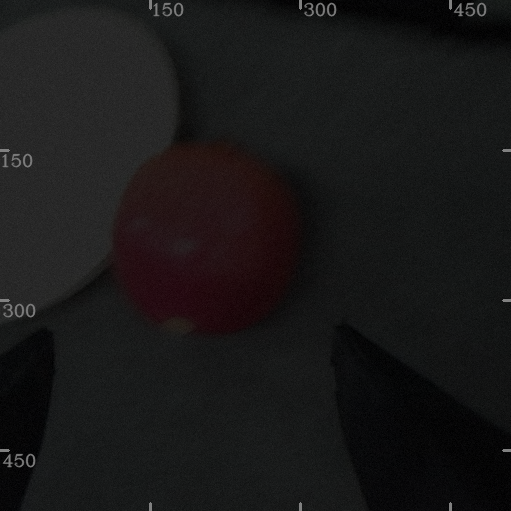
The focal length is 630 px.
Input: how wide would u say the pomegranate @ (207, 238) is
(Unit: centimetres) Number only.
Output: 7.6
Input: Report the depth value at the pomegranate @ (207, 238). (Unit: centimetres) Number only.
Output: 23.3
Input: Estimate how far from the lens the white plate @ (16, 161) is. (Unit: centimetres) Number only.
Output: 39.6
